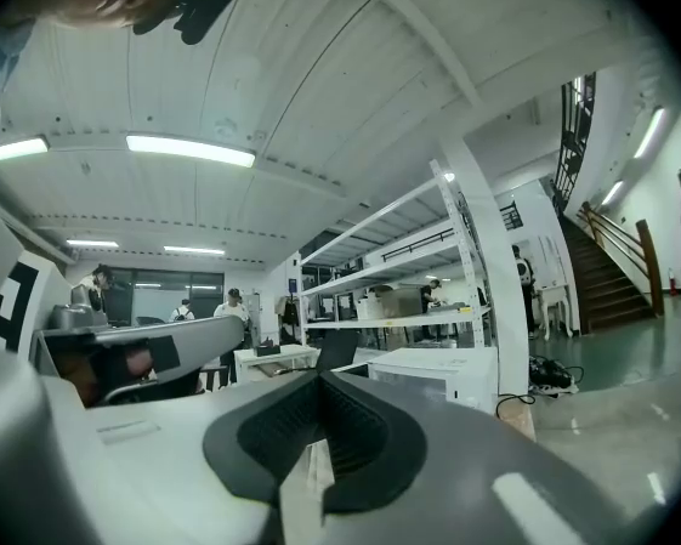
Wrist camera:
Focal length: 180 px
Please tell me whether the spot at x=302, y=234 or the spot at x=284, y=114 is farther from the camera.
The spot at x=302, y=234
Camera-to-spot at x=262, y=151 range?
About 1.70 m
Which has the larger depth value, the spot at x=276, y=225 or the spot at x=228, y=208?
The spot at x=276, y=225
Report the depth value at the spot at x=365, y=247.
About 2.11 m
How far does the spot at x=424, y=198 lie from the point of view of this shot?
About 1.26 m
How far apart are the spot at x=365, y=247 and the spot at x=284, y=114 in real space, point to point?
About 1.60 m
